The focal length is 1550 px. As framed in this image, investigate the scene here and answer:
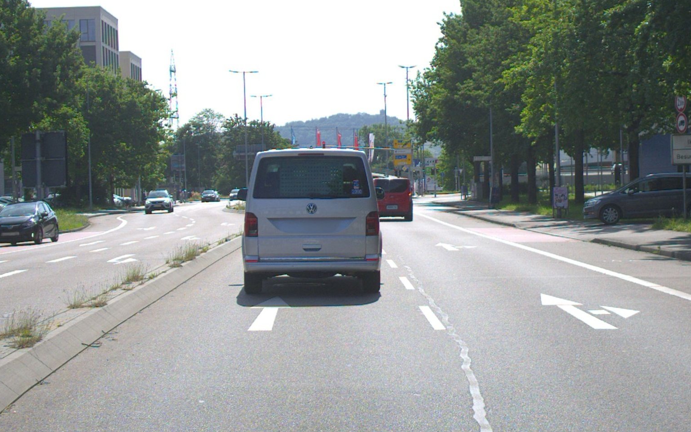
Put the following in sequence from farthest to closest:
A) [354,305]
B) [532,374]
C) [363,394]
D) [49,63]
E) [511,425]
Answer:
[49,63], [354,305], [532,374], [363,394], [511,425]

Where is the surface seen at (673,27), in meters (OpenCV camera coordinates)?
(8.73, -4.97, 41.17)

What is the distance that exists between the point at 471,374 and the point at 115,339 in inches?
160

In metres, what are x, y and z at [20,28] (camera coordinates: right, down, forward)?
(-16.56, -9.50, 78.85)

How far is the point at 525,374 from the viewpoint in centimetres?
1206

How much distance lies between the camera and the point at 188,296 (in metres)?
20.2

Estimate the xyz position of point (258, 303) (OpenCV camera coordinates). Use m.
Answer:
(-1.08, 1.08, 19.33)

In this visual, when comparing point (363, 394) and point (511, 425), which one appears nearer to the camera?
point (511, 425)

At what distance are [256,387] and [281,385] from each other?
182 mm

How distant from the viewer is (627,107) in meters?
69.7

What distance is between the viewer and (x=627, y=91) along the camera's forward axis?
195ft

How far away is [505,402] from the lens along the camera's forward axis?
34.8ft

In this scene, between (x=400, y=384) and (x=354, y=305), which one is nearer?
(x=400, y=384)

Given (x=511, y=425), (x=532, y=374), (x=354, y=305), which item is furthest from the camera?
(x=354, y=305)

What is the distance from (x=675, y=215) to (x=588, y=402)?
35.8m

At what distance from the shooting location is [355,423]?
31.3ft

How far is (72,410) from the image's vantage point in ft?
33.5

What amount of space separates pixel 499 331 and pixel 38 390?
593 cm

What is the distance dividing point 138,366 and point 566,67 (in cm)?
5020

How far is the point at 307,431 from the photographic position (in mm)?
9294

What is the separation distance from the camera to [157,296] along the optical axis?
1911 cm

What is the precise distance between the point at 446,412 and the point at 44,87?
6866 cm

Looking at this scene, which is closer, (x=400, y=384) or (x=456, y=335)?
(x=400, y=384)
